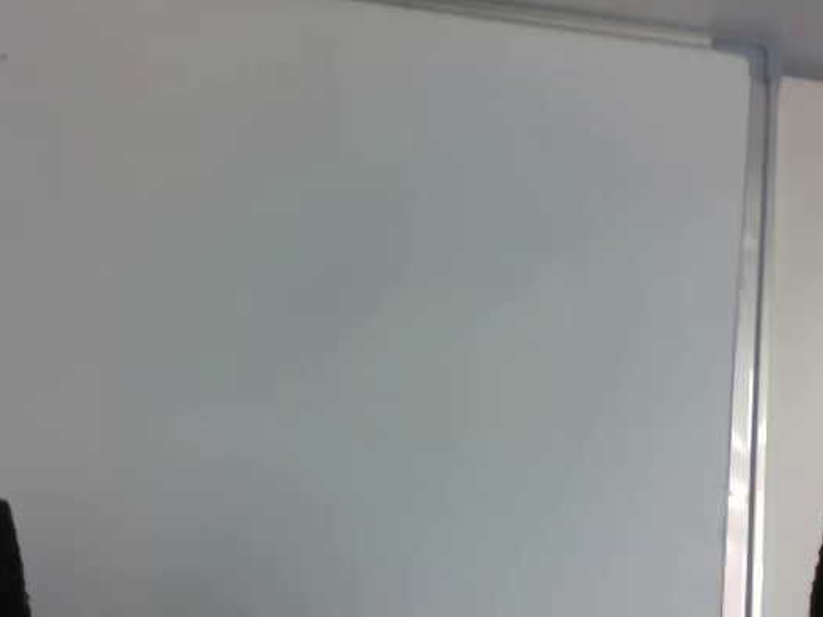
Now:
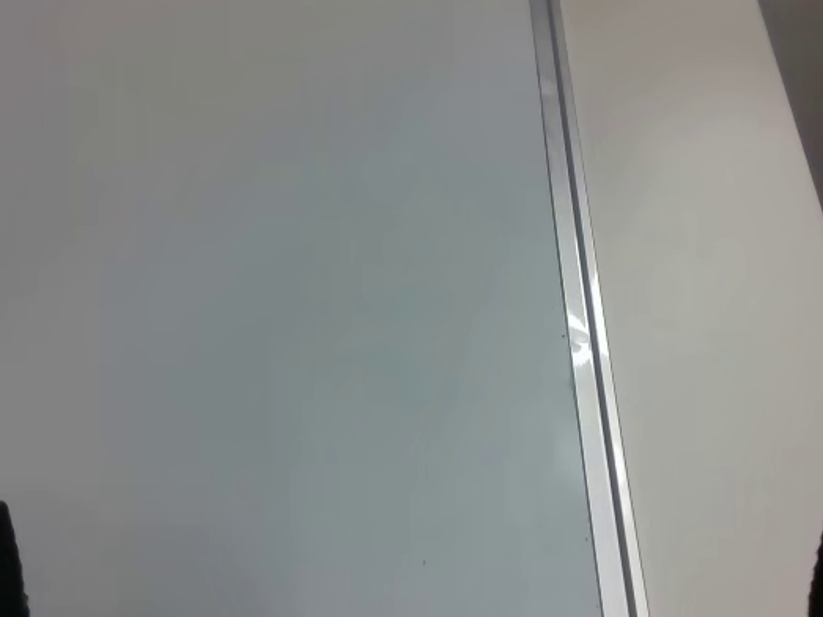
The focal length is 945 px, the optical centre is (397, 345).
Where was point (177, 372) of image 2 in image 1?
[373, 456]
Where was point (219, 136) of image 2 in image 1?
[440, 251]
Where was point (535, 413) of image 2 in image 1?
[684, 553]
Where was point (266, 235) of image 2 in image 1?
[466, 346]
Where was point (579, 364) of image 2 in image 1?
[734, 508]
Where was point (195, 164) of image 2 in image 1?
[416, 274]
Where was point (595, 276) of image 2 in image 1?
[764, 432]
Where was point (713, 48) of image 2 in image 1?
out of view
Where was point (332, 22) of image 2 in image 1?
[556, 157]
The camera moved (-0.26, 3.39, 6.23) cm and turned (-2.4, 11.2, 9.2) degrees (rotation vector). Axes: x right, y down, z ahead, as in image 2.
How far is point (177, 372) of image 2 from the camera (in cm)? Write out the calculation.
In image 1: (373, 456)
Lens distortion: small
With the camera's turn undone = (373, 456) rotated by (2.4, -11.2, -9.2) degrees = (202, 436)
Disparity in y = 436 - 372 = 64 px
Pixels from centre = 436 - 345 = 91 px
Depth = (focal length * move down - pixels from centre * move ahead) / disparity = (945 * 3.39 - 91 * 6.23) / 64 = (3203.55 - 566.93) / 64 = 2636.62 / 64 = 41.2 cm
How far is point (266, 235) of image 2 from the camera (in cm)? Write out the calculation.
In image 1: (466, 346)
Lens distortion: small
With the camera's turn undone = (466, 346) rotated by (2.4, -11.2, -9.2) degrees = (277, 310)
Disparity in y = 310 - 235 = 75 px
Pixels from centre = 310 - 345 = -35 px
Depth = (focal length * move down - pixels from centre * move ahead) / disparity = (945 * 3.39 - (-35) * 6.23) / 75 = (3203.55 - (-218.05)) / 75 = 3421.6 / 75 = 45.6 cm
